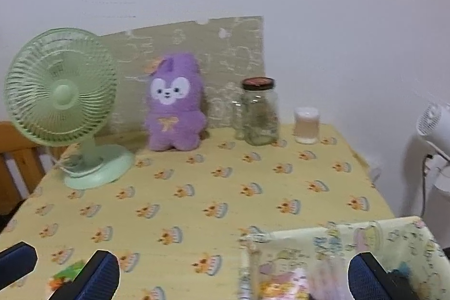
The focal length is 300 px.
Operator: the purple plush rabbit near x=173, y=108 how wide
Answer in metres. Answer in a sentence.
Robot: Edge to edge, the purple plush rabbit near x=173, y=108 spans 0.126 m.
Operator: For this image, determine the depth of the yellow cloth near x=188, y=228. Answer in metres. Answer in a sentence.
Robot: Seen from the camera, the yellow cloth near x=188, y=228 lies at a depth of 0.445 m.
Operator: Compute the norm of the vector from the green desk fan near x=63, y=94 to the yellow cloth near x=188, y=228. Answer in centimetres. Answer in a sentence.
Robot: Measured point to point, the green desk fan near x=63, y=94 and the yellow cloth near x=188, y=228 are 30.4 cm apart.
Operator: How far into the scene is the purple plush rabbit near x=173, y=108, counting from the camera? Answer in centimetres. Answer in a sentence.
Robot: The purple plush rabbit near x=173, y=108 lies at roughly 62.9 cm from the camera.
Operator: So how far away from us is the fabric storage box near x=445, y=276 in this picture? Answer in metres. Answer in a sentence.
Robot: The distance from the camera to the fabric storage box near x=445, y=276 is 0.209 m.
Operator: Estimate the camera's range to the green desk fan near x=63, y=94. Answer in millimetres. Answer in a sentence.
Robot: The z-distance from the camera to the green desk fan near x=63, y=94 is 421 mm.
